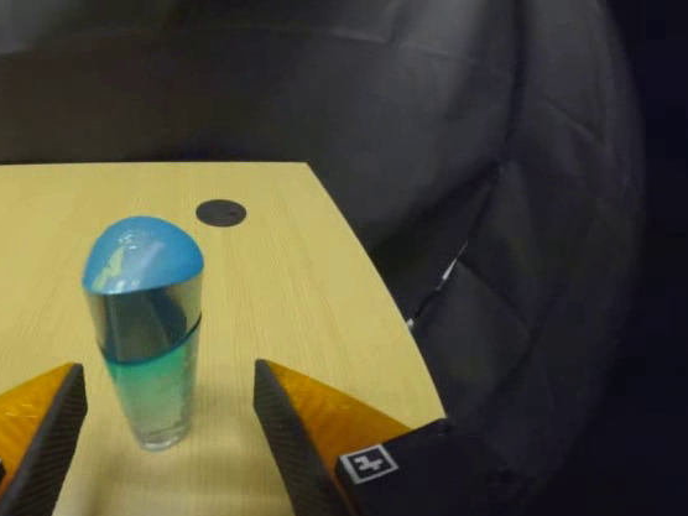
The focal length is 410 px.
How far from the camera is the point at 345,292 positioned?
0.362m

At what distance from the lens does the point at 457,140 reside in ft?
2.274

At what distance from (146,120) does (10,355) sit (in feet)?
1.422

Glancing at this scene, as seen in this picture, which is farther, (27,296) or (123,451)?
(27,296)

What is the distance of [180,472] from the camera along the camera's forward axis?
0.190m

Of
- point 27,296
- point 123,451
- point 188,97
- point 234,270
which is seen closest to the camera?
point 123,451

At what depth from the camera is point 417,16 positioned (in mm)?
523

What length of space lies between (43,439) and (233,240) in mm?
329

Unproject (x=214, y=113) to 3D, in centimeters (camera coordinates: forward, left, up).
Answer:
(52.6, 17.2, 23.6)

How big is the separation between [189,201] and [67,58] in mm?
300

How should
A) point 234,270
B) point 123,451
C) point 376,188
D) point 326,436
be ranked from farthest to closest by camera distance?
point 376,188
point 234,270
point 123,451
point 326,436

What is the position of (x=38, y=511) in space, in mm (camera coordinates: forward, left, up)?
(61, 63, -77)

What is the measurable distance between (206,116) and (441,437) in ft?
1.831

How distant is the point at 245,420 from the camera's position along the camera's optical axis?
0.765 feet

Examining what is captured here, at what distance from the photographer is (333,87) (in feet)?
1.822

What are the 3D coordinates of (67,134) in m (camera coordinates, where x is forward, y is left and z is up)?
(0.472, 0.394, 0.213)

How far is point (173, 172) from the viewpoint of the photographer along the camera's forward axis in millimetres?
497

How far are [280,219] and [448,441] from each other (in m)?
0.376

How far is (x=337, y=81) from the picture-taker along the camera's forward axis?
0.550m

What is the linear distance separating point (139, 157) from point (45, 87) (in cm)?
19.3

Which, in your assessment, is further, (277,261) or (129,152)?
(129,152)

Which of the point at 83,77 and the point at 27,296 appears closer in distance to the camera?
the point at 27,296

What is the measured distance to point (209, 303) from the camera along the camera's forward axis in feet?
1.026
